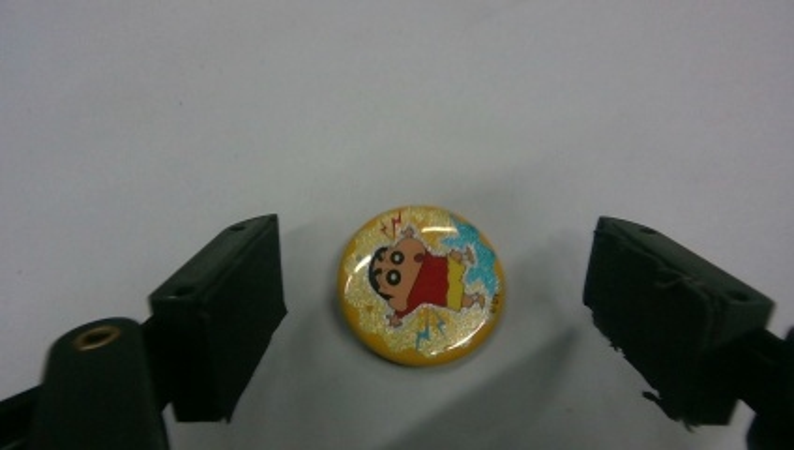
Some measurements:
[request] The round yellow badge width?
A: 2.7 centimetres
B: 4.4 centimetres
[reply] B
